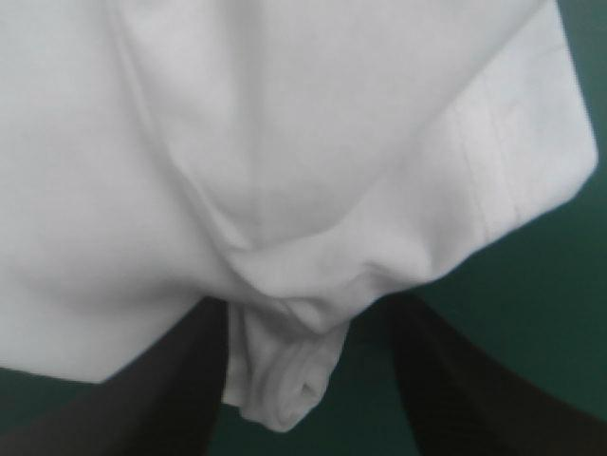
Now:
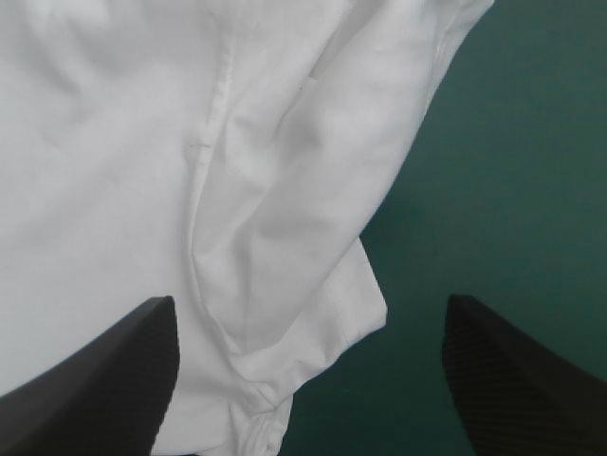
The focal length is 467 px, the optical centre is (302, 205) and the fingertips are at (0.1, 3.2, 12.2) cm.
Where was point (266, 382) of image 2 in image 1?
[304, 298]
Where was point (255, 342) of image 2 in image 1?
[281, 225]
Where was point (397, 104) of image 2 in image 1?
out of view
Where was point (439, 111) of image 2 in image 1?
out of view
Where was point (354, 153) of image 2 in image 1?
out of view
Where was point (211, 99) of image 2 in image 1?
out of view
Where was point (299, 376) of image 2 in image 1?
[371, 290]
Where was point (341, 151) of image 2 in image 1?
out of view
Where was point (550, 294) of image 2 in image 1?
out of view
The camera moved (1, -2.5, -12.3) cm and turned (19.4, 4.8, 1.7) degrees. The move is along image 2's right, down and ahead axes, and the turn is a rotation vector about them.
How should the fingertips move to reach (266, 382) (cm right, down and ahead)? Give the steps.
Same point in image 1: (304, 298)
Lens distortion: small
Without the rotation = (304, 298) rotated by (-19.4, -4.8, -1.7) degrees = (268, 483)
Shift in y = 483 - 382 = 101 px
Pixels from centre = 483 - 205 = 278 px
Depth = (focal length * move down - pixels from centre * move ahead) / shift = (467 * (-2.5) - 278 * (-12.3)) / 101 = (-1167.5 - (-3419.4)) / 101 = 2251.9 / 101 = 22.3 cm
Right of the camera ~ -1.7 cm
Down from the camera ~ 8.3 cm
From the fingertips = (right, down, depth) - fingertips = (-1.7, 8.3, 22.3) - (0.1, 3.2, 12.2) = (-1.8, 5.1, 10.1) cm
Between the fingers? no
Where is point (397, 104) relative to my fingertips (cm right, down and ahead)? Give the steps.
Same point in image 1: out of view, so can't triangulate
Estimated depth ~ 18.9 cm
Right of the camera = (x - centre x) * depth / focal length = (397 - 302) * 18.9 / 467 = 3.8 cm
Down from the camera = (y - centre y) * depth / focal length = (104 - 205) * 18.9 / 467 = -4.1 cm
From the fingertips = (right, down, depth) - fingertips = (3.8, -4.1, 18.9) - (0.1, 3.2, 12.2) = (3.7, -7.3, 6.7) cm
Between the fingers? no
